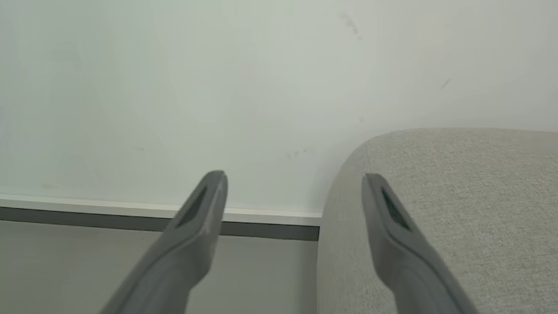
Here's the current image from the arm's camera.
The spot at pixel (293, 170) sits 59.8 centimetres from the camera.
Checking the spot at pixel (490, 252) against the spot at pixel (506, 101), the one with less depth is the spot at pixel (490, 252).
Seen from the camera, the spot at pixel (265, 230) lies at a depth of 66.7 centimetres.
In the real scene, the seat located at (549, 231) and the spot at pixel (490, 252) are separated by 4.8 centimetres, point to point.
